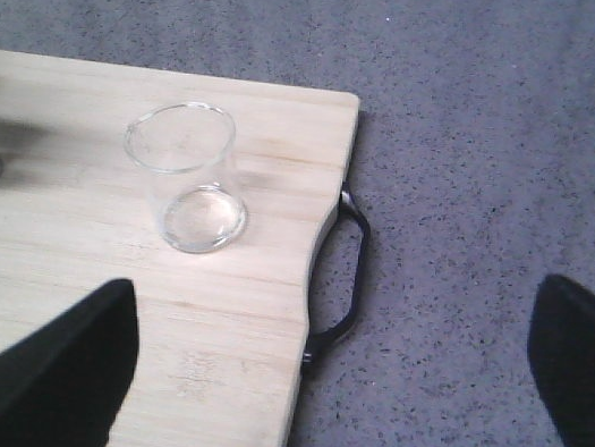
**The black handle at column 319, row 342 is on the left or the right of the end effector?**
left

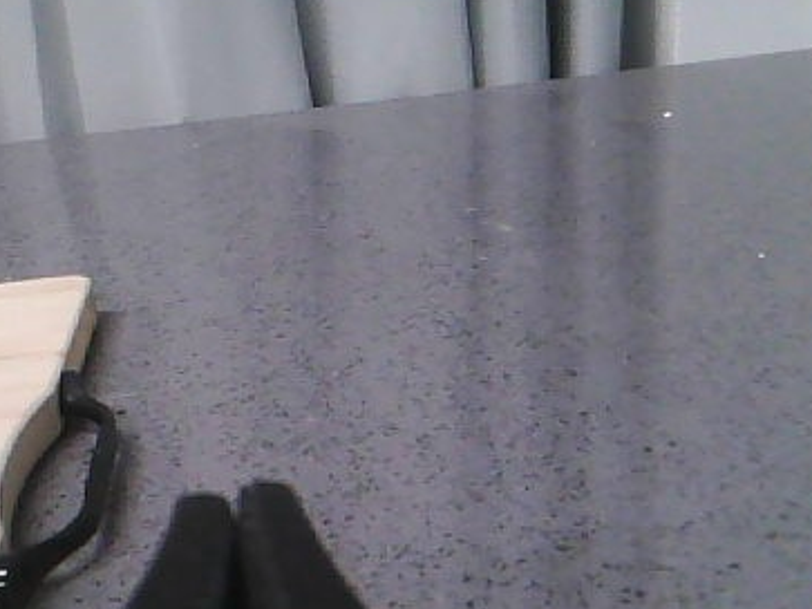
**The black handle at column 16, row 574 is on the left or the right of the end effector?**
left

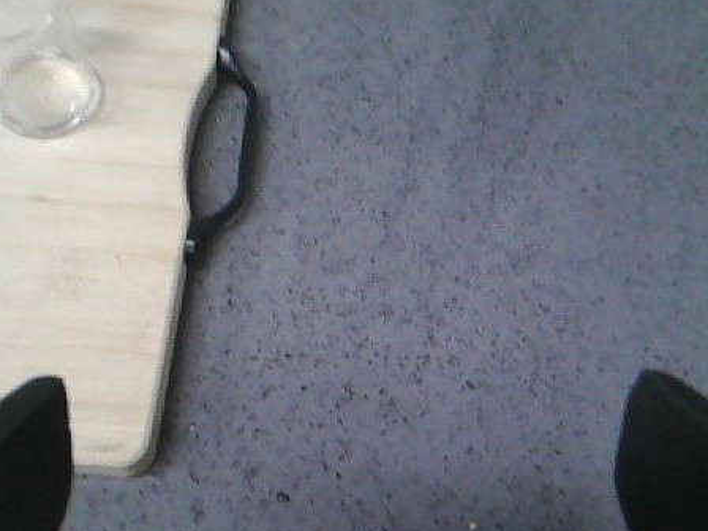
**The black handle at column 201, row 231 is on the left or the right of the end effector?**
left

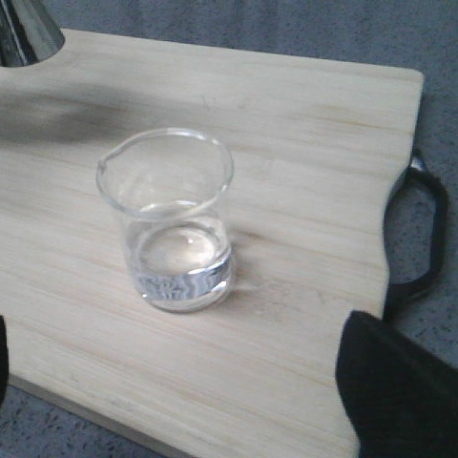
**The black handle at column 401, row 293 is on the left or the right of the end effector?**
right

